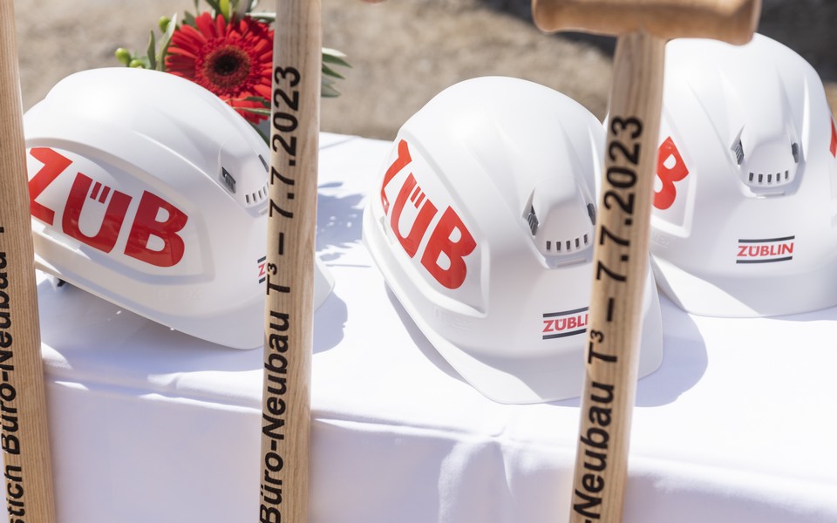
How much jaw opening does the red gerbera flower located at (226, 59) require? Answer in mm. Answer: ~89 mm
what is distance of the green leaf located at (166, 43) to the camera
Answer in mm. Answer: ~1190 mm
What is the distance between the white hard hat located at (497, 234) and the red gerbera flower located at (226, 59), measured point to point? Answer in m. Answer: ~0.317 m
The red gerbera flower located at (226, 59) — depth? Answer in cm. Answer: ~117.9 cm
